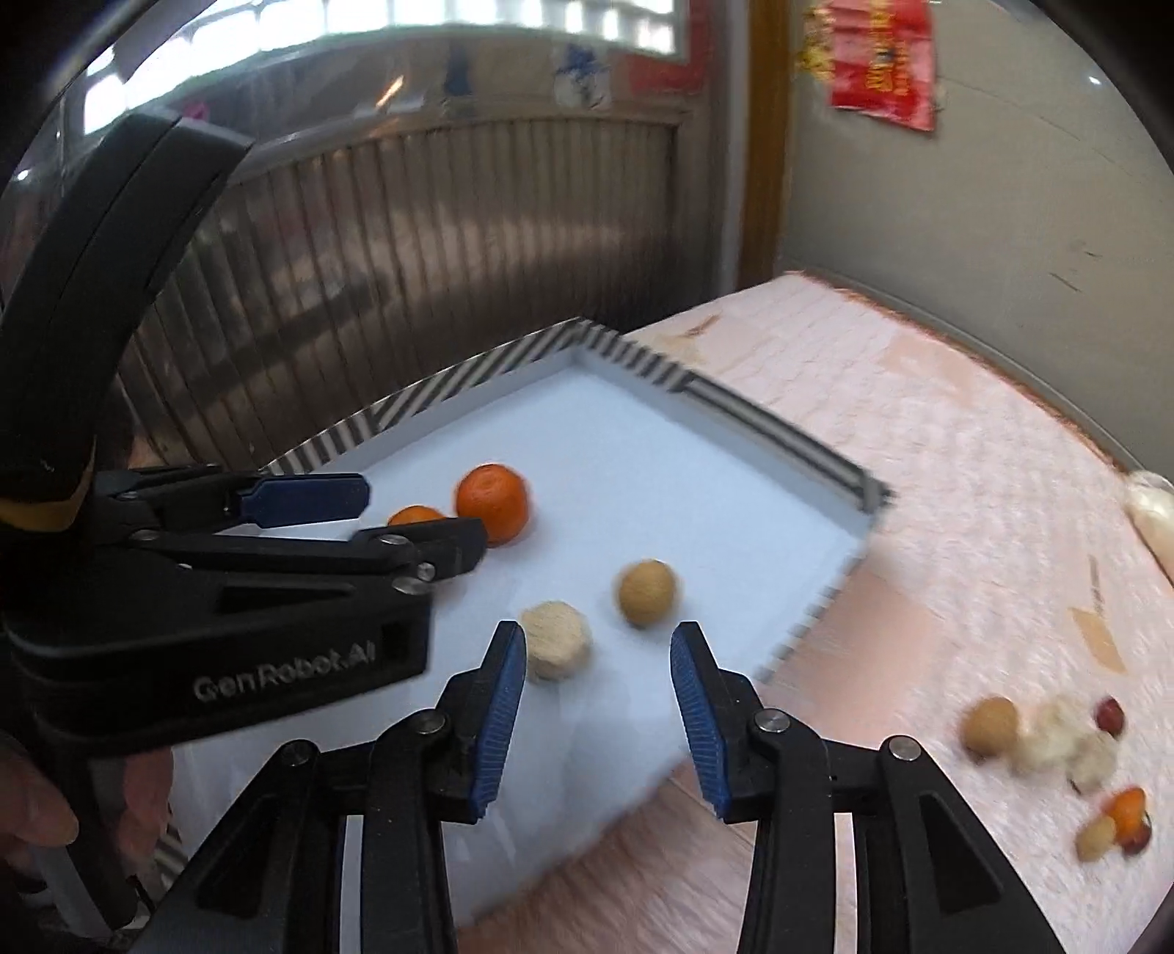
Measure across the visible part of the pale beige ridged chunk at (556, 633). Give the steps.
True span ≈ 2.8 cm
Endpoints: (551, 601), (564, 679)
Apparent span = √((564 − 551)² + (679 − 601)²) = 79 px
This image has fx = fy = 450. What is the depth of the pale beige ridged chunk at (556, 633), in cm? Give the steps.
Depth = focal length × true span / apparent span = 450 × 2.8 / 79 = 15.9 cm
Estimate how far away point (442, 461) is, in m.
0.240
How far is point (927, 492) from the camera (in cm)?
21.9
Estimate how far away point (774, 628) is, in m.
0.167
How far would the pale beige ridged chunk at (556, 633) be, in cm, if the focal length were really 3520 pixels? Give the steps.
Depth = focal length × true span / apparent span = 3520 × 2.8 / 79 = 124.8 cm
